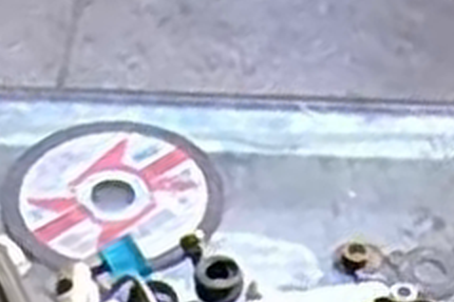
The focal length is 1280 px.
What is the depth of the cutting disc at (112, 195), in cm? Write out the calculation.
Endpoints: (0, 195), (223, 195)
True size ≈ 7.9 cm
Size in the image = 223 − 0 = 223 px
Depth = focal length × true size / size in the image = 1280 × 7.9 / 223 = 45.3 cm
